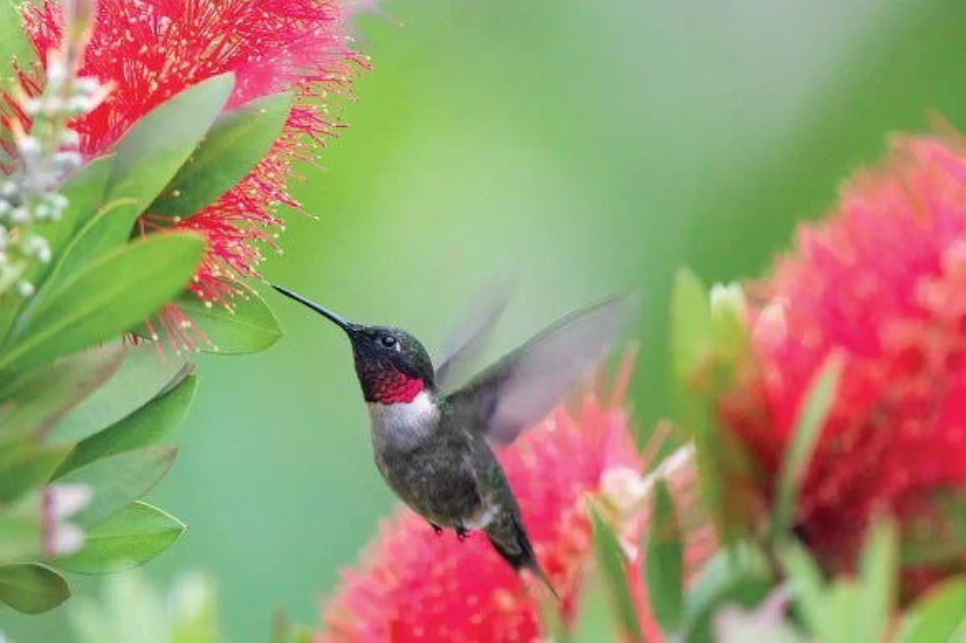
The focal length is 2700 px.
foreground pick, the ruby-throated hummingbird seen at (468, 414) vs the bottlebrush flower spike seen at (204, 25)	bottlebrush flower spike
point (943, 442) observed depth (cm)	38
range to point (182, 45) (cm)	41
